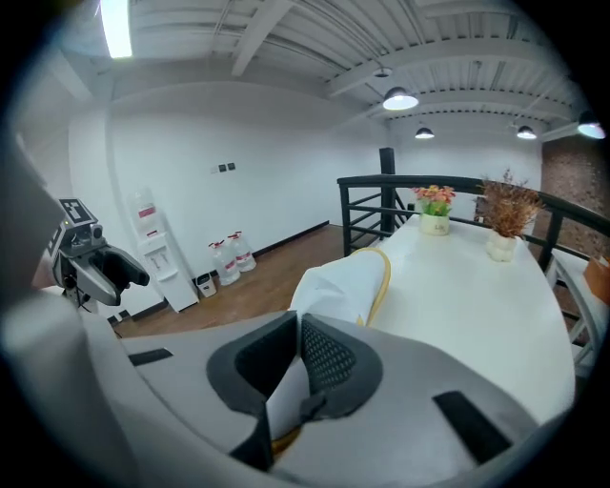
Find the depth of point (317, 210). Use feet.
roughly 9.7 feet
What depth does the camera see point (321, 173) at, in feet?
roughly 9.2 feet
Looking at this photo, is point (345, 165) farther from the camera than point (200, 163)?
yes
Find the distance between point (204, 166) and the camera. Use feet.
roughly 5.2 feet
depth of point (420, 320)
Use feet.
roughly 0.6 feet
What's the range from the camera to point (346, 118), in feet?
roughly 9.5 feet
